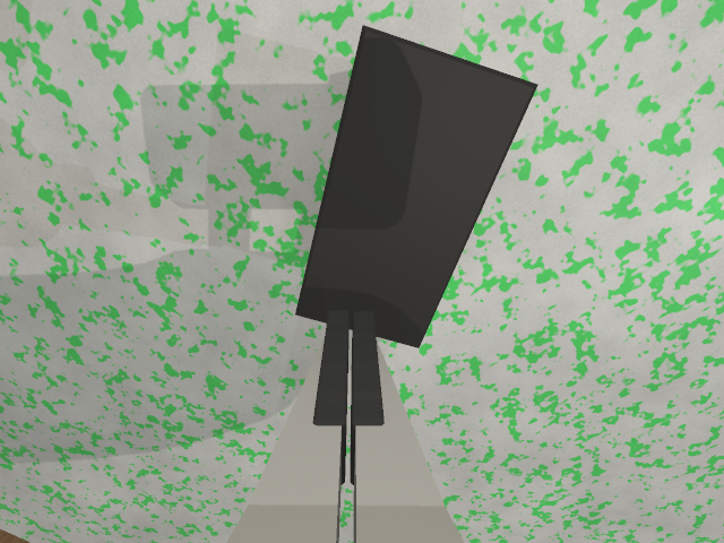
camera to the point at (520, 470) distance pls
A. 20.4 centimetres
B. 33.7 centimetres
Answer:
A
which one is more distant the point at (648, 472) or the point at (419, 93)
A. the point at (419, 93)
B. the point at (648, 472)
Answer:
B
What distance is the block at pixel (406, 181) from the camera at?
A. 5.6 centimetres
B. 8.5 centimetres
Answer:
B
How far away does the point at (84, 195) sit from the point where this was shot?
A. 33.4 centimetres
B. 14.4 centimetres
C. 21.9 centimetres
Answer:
B
